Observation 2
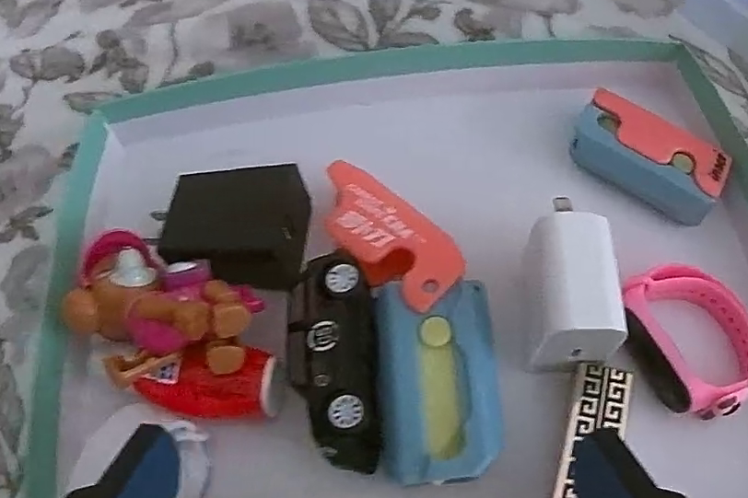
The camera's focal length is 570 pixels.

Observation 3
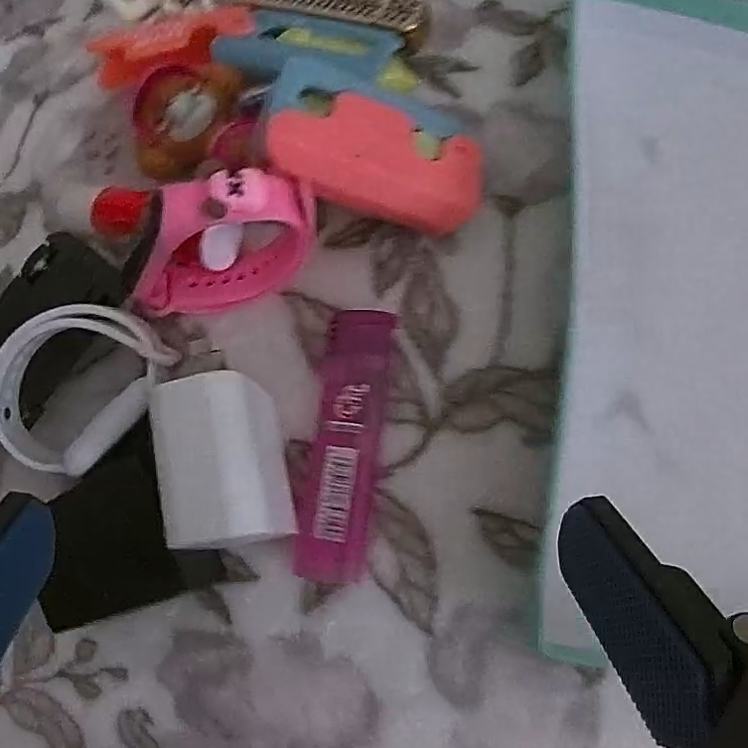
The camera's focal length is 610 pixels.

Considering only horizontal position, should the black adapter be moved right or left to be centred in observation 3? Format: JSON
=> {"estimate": "right"}
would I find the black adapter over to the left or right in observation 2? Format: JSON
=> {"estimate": "left"}
